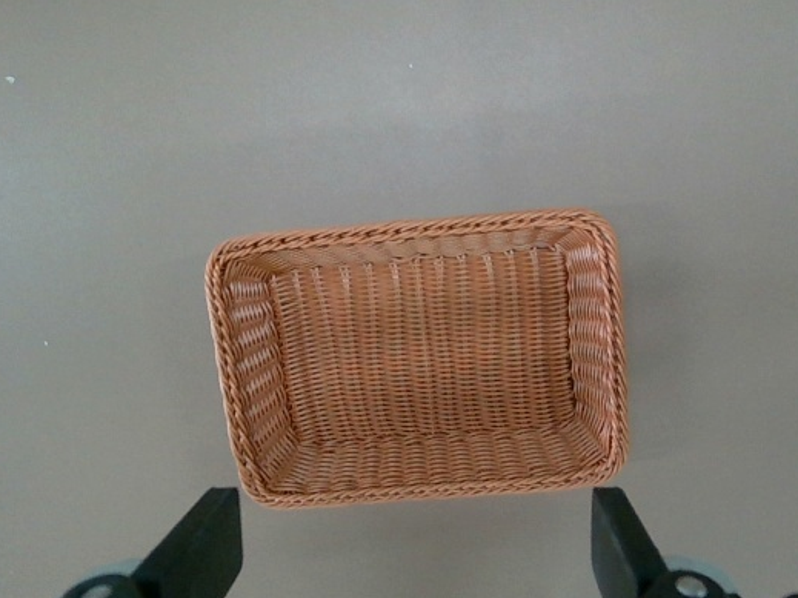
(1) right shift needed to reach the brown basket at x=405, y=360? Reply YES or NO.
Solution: NO
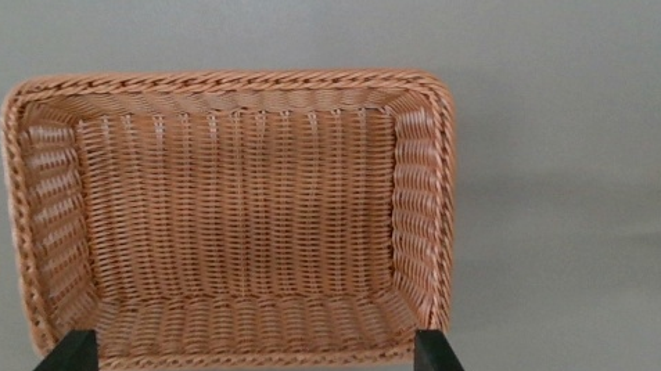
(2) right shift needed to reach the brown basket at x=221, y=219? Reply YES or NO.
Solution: NO
